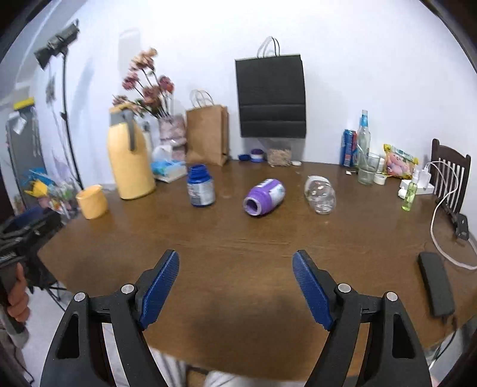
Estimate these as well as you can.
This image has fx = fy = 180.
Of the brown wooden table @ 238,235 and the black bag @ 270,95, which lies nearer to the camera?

The brown wooden table.

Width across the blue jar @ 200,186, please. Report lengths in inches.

2.6 in.

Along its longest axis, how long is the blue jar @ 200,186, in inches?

4.2 in.

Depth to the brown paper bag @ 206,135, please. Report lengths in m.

0.745 m.

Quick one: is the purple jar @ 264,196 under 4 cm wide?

No.

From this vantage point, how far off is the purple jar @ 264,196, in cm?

38.2 cm.

